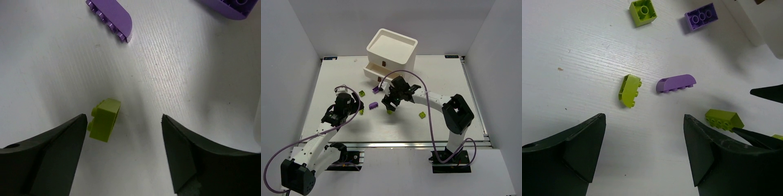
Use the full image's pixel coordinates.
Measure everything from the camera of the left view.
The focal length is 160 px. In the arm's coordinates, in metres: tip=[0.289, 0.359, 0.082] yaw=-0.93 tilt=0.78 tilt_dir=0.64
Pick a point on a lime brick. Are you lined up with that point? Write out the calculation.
Lime brick: pixel (104, 119)
Spot straight below the gripper: (126, 107)
Error right in the image ~ -0.019 m
Error up in the image ~ -0.003 m
Image right, in the arm's axes = (cos(yaw), sin(yaw)) = (cos(-0.93), sin(-0.93)) = (0.598, -0.802)
Image up, in the arm's axes = (-sin(yaw), cos(yaw)) = (0.802, 0.598)
Move = error right * image right + error up * image up = -0.019 * (0.598, -0.802) + (-0.003) * (0.802, 0.598) = (-0.014, 0.013) m
Target = tip + move = (0.289, 0.359) + (-0.014, 0.013) = (0.275, 0.372) m
Length of the move = sqrt((-0.014)**2 + 0.013**2) = 0.019 m
Lined up (within 0.02 m)? 0.019 < 0.02, so yes
